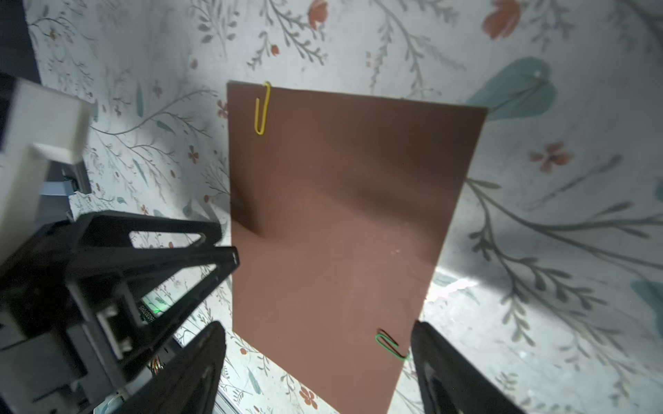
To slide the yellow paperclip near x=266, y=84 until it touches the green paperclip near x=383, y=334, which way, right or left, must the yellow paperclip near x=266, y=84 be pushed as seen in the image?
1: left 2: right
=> 2
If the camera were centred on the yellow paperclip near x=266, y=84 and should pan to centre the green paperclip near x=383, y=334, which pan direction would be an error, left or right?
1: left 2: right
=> 1
